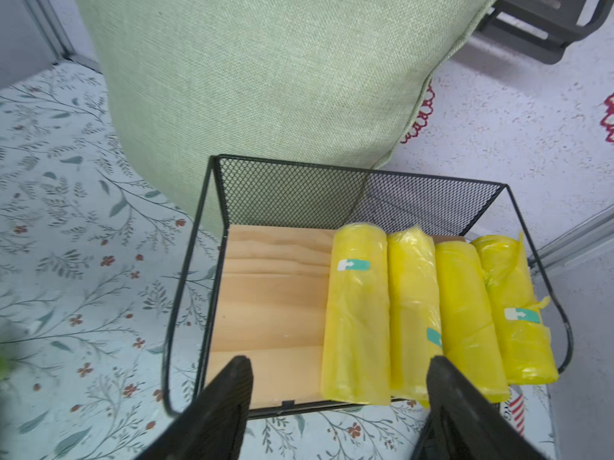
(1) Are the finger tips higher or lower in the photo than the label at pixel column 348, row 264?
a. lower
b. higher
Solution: a.
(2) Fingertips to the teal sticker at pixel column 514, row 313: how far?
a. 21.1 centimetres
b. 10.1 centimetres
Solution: a.
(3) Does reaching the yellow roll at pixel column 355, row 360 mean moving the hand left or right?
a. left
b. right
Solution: b.
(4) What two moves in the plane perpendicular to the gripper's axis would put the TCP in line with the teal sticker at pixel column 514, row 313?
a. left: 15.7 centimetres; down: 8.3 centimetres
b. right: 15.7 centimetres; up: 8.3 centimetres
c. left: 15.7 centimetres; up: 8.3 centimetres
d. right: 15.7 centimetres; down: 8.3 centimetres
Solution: d.
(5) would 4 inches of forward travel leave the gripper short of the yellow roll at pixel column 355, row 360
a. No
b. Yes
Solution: a.
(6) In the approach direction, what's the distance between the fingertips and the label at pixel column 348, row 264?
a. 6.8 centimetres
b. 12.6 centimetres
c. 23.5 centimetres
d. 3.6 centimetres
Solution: b.
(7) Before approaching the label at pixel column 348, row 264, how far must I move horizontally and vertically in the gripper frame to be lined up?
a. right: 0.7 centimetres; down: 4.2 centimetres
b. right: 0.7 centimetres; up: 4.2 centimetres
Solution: a.
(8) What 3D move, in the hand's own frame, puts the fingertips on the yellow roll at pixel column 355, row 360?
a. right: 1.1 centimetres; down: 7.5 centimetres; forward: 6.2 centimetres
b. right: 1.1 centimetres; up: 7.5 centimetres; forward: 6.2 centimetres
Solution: a.
